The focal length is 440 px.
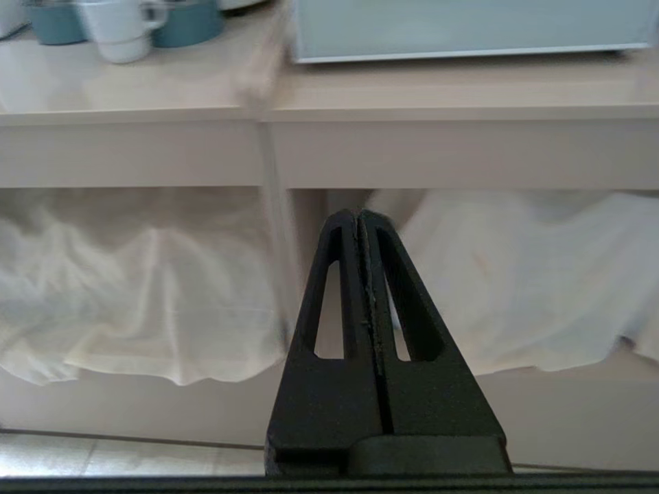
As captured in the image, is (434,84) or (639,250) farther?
(639,250)

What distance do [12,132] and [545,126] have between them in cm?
58.0

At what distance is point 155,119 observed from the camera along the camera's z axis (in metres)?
0.477

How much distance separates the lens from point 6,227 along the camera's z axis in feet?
2.746

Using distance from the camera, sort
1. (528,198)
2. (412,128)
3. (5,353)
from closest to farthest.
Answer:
(412,128)
(528,198)
(5,353)

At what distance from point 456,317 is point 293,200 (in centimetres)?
37.1

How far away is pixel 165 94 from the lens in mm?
495

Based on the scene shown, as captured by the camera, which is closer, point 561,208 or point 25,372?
point 561,208

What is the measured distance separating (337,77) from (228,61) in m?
0.151

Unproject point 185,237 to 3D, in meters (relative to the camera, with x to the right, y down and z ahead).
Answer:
(-0.246, -0.018, 0.757)

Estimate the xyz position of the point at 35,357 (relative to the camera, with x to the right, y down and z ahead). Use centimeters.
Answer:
(-56.9, 21.4, 84.9)

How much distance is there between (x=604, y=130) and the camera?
17.42 inches

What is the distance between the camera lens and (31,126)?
1.619 feet

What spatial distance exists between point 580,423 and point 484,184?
625 mm

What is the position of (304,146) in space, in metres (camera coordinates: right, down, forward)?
(-0.027, -0.110, 0.485)

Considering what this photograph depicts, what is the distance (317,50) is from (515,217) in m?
0.373

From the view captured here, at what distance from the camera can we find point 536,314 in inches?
29.11

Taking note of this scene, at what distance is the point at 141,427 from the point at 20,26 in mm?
852

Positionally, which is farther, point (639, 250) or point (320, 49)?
point (639, 250)

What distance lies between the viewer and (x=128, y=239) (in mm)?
770

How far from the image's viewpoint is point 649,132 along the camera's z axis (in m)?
0.441

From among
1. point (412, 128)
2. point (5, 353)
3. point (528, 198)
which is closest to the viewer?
point (412, 128)

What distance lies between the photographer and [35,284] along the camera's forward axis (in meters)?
0.832
